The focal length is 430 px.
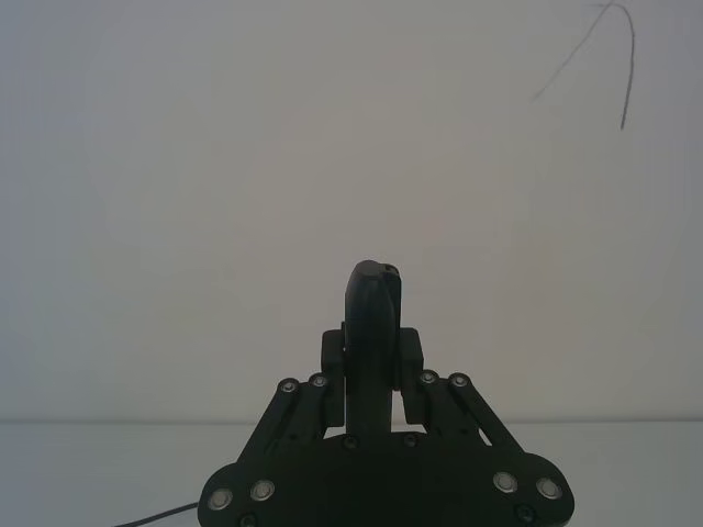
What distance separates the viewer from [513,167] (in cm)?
41.5

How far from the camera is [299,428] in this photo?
130 mm

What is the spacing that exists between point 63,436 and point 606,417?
2.350 ft

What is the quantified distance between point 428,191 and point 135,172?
1.090 ft

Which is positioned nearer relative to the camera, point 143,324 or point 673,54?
point 673,54

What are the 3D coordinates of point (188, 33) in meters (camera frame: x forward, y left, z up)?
(0.425, 0.164, 0.229)

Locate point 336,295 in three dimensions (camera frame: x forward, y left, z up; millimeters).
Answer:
(496, 19, -37)

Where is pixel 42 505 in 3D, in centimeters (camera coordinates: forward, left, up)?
(48.3, 35.1, -27.3)

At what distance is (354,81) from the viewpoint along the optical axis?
1.357ft

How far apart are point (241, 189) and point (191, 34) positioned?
0.159 m

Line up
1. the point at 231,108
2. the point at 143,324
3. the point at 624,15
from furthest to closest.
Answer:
the point at 143,324
the point at 231,108
the point at 624,15

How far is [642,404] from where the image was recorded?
0.464 meters

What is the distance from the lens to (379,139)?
0.429 meters

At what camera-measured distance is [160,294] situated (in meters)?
0.545

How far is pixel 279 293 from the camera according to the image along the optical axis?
510mm

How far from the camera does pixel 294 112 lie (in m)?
0.435

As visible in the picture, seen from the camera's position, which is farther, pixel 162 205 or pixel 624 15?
pixel 162 205

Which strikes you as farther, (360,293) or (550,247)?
(550,247)

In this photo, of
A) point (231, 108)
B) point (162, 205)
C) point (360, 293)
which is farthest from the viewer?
point (162, 205)

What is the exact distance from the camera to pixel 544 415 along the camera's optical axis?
49.0 cm

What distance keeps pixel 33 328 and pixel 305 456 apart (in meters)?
0.666

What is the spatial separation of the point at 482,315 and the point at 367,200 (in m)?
0.177

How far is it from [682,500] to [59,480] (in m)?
0.654
